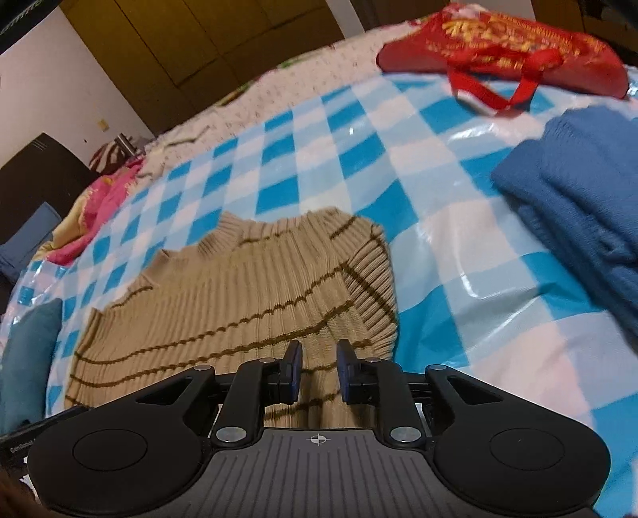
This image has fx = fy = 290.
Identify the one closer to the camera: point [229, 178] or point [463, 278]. point [463, 278]
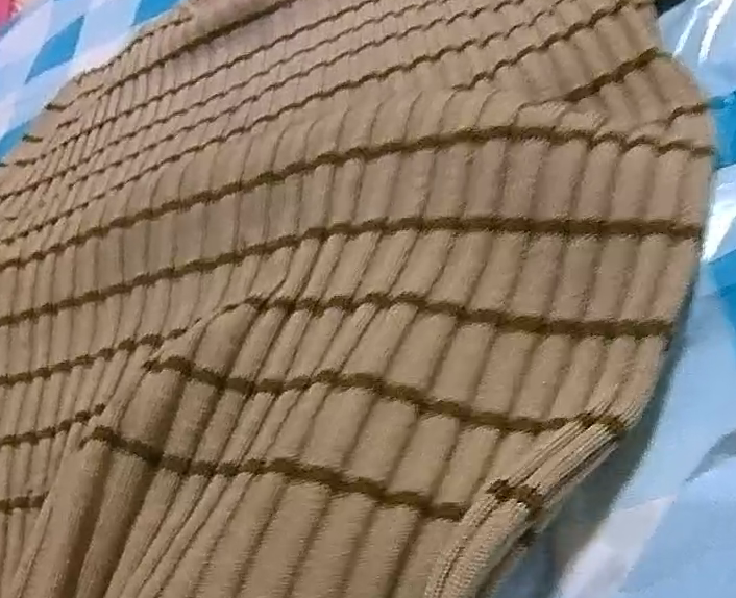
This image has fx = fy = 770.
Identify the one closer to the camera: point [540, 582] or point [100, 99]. point [540, 582]
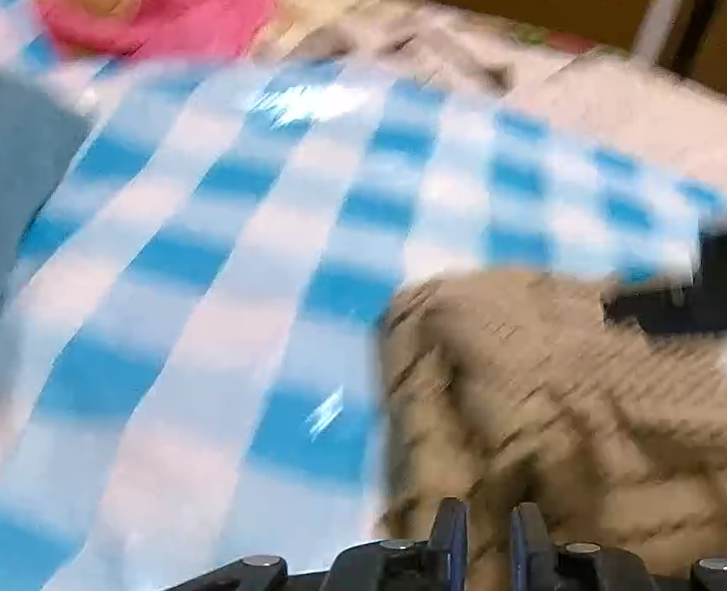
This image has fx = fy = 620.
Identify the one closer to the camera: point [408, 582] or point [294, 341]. point [408, 582]
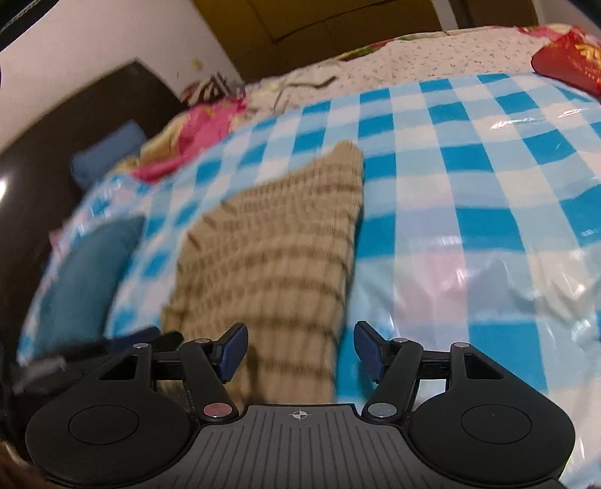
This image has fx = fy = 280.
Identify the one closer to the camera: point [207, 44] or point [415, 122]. point [415, 122]
